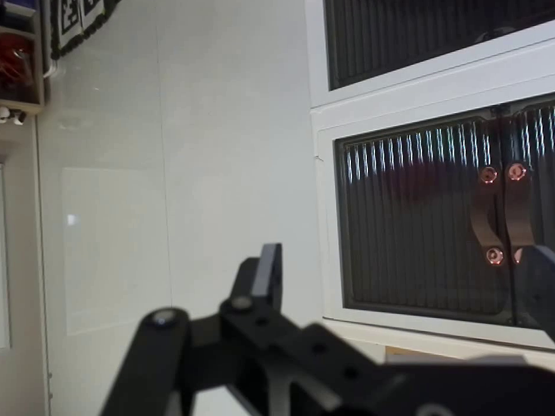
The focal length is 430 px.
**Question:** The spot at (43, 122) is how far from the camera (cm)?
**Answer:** ~211.3cm

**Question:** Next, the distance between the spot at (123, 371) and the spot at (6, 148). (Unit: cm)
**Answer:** ~243.2cm

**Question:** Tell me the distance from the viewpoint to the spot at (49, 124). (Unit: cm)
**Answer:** ~206.7cm

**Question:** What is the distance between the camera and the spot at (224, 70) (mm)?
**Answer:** ~1089mm

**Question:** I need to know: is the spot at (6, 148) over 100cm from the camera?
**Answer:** yep

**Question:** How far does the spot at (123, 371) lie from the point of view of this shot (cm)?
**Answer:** ~9.2cm

